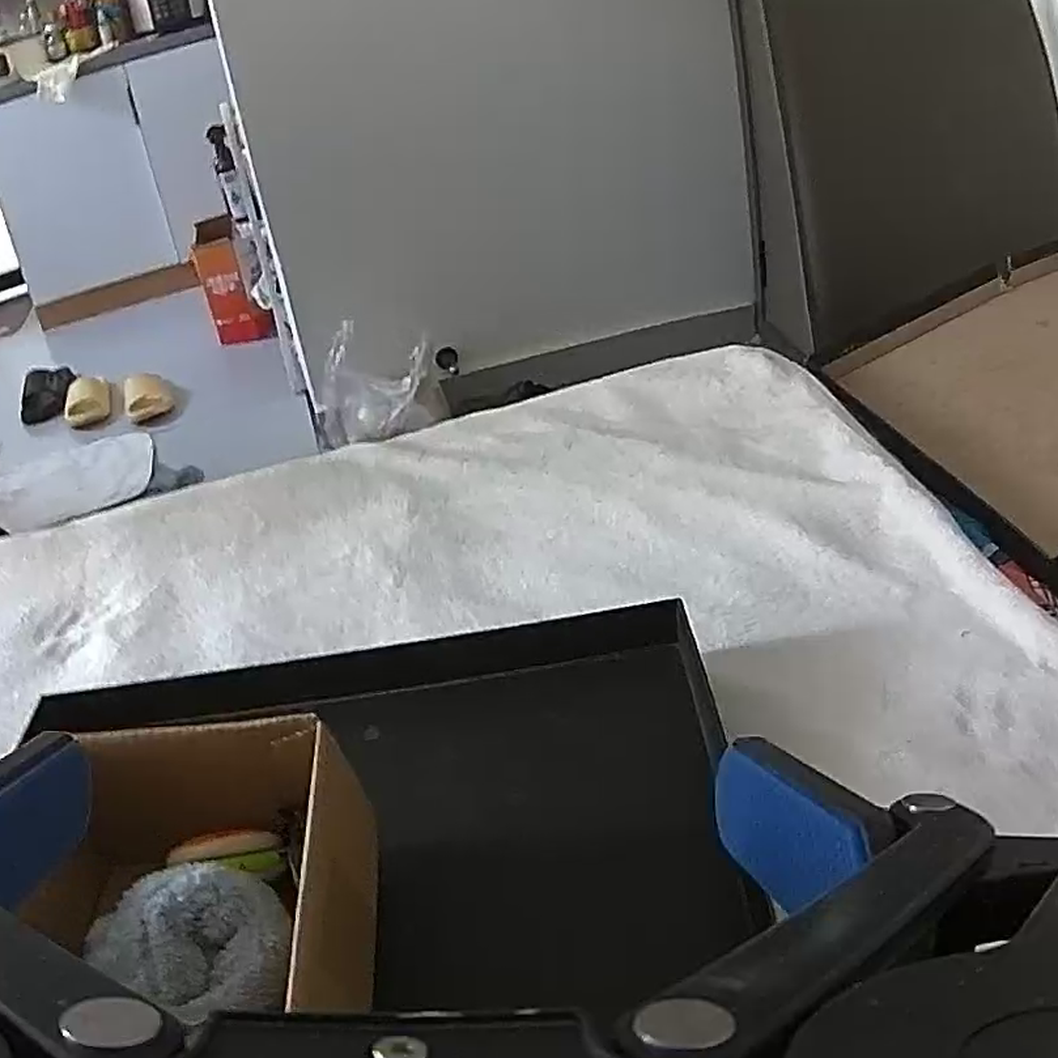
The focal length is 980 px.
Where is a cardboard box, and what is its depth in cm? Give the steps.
Pixel: (238, 319)
Endpoints: (207, 218), (250, 340)
Span in pixels = √((250 − 207)² + (340 − 218)²) = 129 px
Real span ≈ 30.1 cm
Distance = focal length × real span / span in pixels = 980 × 30.1 / 129 = 228.7 cm
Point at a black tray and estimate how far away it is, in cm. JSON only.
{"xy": [536, 768], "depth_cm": 47.3}
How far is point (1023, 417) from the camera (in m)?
0.622
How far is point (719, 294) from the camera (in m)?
1.737
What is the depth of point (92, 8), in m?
2.456
